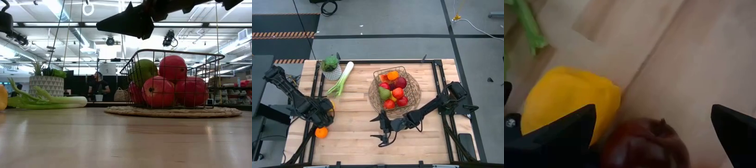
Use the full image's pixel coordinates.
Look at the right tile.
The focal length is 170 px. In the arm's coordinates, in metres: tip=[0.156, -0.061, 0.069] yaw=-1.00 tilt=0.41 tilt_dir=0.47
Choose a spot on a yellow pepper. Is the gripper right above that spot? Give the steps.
Yellow pepper: pixel (566, 100)
Spot straight below the gripper: (646, 104)
Error right in the image ≈ -0.064 m
Error up in the image ≈ 0.007 m
Image right, in the arm's axes = (cos(yaw), sin(yaw)) = (cos(-1.00), sin(-1.00)) = (0.540, -0.841)
Image up, in the arm's axes = (-sin(yaw), cos(yaw)) = (0.841, 0.540)
Move = error right * image right + error up * image up = -0.064 * (0.540, -0.841) + 0.007 * (0.841, 0.540) = (-0.029, 0.058) m
New position = tip + move = (0.156, -0.061) + (-0.029, 0.058) = (0.127, -0.003) m
Length of the move = sqrt((-0.029)^2 + 0.058^2) = 0.065 m
Lined up (within 0.02 m)? 0.065 >= 0.02, so no
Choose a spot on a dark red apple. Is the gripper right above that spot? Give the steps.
Dark red apple: pixel (644, 146)
Spot straight below the gripper: (646, 104)
Error right in the image ≈ -0.006 m
Error up in the image ≈ -0.027 m
Image right, in the arm's axes = (cos(yaw), sin(yaw)) = (cos(-1.00), sin(-1.00)) = (0.540, -0.841)
Image up, in the arm's axes = (-sin(yaw), cos(yaw)) = (0.841, 0.540)
Move = error right * image right + error up * image up = -0.006 * (0.540, -0.841) + (-0.027) * (0.841, 0.540) = (-0.026, -0.010) m
New position = tip + move = (0.156, -0.061) + (-0.026, -0.010) = (0.130, -0.071) m
Length of the move = sqrt((-0.026)^2 + (-0.010)^2) = 0.028 m
Lined up (within 0.02 m)? 0.028 >= 0.02, so no
